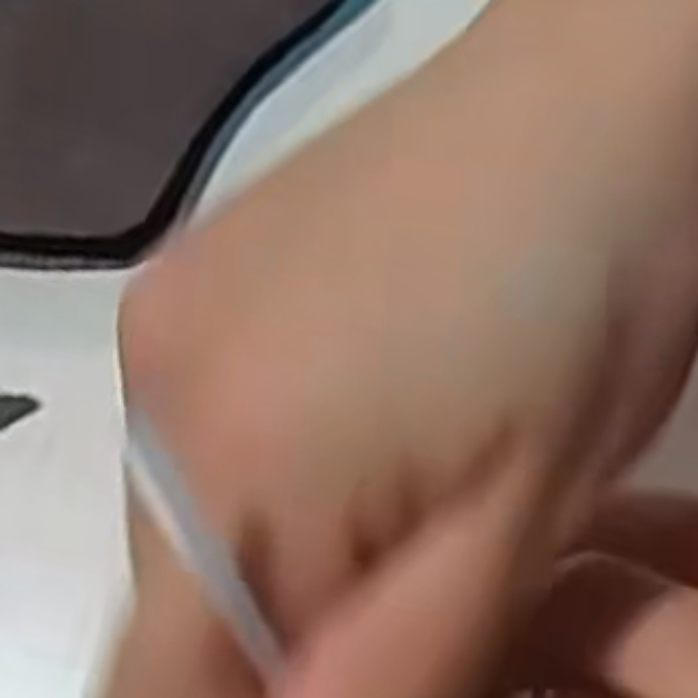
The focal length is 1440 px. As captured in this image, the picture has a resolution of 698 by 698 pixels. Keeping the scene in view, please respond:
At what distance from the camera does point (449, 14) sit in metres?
0.33

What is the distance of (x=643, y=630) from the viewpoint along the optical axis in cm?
21.4

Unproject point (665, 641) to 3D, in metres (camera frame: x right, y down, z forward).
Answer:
(0.047, 0.043, 0.212)

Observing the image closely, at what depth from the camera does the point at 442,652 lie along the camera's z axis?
0.18 meters

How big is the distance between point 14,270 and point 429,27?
106mm

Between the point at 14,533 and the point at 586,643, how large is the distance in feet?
0.40

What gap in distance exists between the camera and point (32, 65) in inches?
12.40

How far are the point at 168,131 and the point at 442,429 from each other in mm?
156

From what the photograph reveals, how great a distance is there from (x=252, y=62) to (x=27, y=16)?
0.167ft

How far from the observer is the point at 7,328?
0.30 meters

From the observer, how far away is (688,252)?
192mm

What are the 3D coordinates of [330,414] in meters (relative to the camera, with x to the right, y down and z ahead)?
(-0.002, 0.008, 0.172)

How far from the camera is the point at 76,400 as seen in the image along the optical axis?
29.5cm

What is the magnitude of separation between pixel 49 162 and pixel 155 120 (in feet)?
0.08

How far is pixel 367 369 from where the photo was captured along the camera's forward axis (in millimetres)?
173

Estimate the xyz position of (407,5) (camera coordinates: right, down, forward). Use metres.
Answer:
(0.013, -0.079, 0.328)

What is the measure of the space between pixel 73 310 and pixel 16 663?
0.07 metres

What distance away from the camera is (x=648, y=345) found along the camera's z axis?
18.7 cm
